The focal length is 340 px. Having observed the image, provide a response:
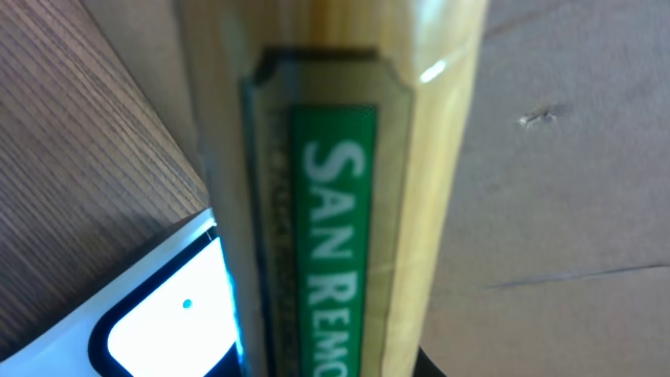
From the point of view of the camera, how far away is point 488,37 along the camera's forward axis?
15.8cm

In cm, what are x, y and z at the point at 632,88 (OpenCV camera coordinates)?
(12.9, -4.2, 14.4)

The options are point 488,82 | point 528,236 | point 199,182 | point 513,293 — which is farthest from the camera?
point 199,182

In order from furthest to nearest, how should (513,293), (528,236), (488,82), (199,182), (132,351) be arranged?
(199,182)
(513,293)
(528,236)
(488,82)
(132,351)

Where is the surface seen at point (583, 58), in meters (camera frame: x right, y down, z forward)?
(0.110, -0.056, 0.147)

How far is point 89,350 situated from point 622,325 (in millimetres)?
267

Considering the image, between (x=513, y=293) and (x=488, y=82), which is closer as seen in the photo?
(x=488, y=82)

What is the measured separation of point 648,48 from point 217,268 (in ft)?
0.680

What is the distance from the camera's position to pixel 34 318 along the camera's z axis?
165 mm

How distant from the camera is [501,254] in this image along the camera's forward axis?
0.205m

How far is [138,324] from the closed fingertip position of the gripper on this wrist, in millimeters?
94

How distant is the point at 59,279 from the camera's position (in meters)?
0.177

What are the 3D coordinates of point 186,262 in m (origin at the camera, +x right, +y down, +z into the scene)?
(-0.066, 0.034, 0.153)

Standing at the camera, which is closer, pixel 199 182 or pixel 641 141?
pixel 641 141

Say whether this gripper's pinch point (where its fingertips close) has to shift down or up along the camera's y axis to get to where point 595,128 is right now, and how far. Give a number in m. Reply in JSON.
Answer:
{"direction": "up", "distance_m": 0.062}

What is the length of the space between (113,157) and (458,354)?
0.280 metres

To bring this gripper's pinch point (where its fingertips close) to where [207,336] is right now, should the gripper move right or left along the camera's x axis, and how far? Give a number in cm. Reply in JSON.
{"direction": "left", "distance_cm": 5.7}

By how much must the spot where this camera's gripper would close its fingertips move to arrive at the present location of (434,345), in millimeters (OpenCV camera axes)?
(80, 88, 166)

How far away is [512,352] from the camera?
0.234m

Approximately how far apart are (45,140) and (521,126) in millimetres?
259

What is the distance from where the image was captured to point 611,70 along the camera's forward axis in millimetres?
145

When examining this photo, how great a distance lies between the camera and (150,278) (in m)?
0.144

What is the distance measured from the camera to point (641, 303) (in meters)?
0.183

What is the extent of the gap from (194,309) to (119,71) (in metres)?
0.183

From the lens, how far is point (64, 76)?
20.9 cm

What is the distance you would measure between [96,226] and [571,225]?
0.267 meters

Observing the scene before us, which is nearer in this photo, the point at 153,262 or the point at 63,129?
the point at 153,262
